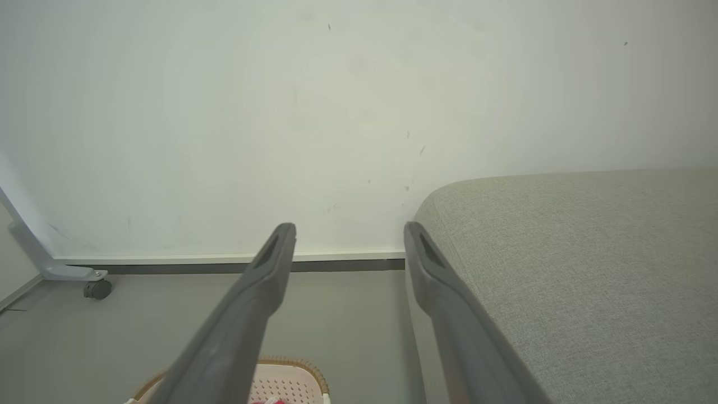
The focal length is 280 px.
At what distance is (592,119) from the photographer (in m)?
0.531

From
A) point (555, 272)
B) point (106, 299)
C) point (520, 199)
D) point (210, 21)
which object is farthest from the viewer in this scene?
point (106, 299)

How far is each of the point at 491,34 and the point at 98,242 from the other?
1.104 metres

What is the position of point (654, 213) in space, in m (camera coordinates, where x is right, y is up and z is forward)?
(0.357, 0.014, 0.308)

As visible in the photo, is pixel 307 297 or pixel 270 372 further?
pixel 307 297

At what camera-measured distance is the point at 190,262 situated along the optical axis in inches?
30.24

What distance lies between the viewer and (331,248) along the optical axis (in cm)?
73.6

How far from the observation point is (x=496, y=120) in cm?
54.7

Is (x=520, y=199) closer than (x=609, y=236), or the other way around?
(x=609, y=236)

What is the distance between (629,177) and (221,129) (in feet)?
2.450

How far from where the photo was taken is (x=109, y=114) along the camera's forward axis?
57.5cm

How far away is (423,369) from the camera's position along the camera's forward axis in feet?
1.285

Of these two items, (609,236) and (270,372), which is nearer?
(609,236)

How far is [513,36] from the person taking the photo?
471mm

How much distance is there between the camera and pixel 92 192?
675mm

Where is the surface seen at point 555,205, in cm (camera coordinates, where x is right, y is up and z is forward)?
(26.1, 2.5, 35.3)

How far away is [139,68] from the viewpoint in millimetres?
527

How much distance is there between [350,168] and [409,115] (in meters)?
0.168

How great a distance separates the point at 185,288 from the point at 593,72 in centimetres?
108.1

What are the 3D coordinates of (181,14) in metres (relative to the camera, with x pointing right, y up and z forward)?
(-0.325, 0.387, 0.478)

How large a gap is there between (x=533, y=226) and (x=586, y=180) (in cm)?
17.2

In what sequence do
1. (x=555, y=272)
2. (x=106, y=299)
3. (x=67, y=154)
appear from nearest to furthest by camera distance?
1. (x=555, y=272)
2. (x=67, y=154)
3. (x=106, y=299)

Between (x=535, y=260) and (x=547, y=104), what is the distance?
414 millimetres
